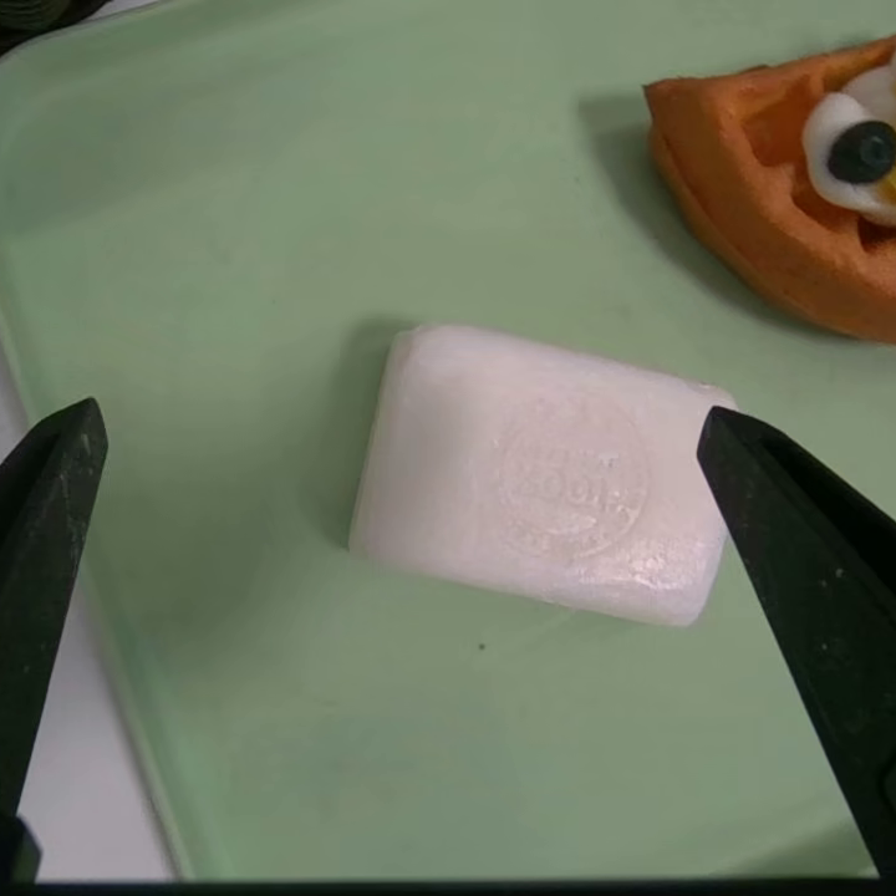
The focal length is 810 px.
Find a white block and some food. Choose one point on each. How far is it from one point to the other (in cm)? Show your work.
White block: at (535, 493), depth ≈ 18.7 cm
Food: at (845, 247), depth ≈ 18.2 cm
Gap in the image plane ≈ 9.0 cm
Depth gap = 18.7 − 18.2 = 0.5 cm
Total distance = √(gap in the image plane² + depth gap²) = √(9.0² + 0.5²) = 9.0 cm
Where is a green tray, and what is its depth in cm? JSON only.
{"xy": [270, 178], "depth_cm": 21.2}
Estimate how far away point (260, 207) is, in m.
0.212
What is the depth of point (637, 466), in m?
0.189
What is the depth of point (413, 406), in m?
0.186
